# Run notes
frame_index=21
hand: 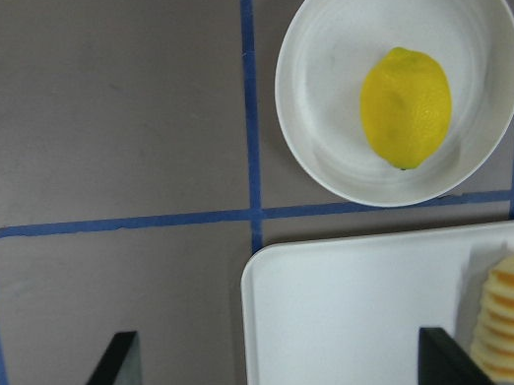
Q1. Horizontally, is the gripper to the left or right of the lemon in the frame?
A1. left

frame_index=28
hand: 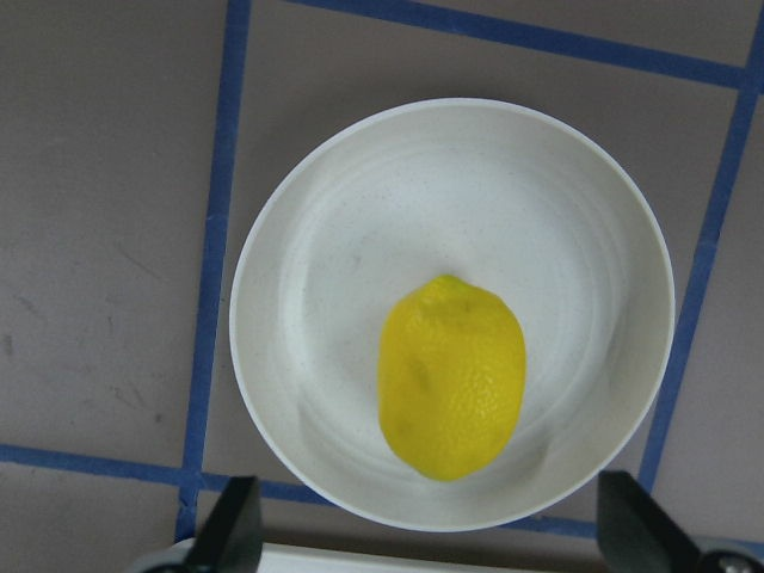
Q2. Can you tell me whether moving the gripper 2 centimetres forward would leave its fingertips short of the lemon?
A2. yes

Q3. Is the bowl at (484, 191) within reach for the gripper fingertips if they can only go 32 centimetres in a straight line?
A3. yes

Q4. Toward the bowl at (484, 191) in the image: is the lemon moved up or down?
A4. up

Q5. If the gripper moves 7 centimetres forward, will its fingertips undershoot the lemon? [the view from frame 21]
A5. yes

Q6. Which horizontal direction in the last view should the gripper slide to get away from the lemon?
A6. left

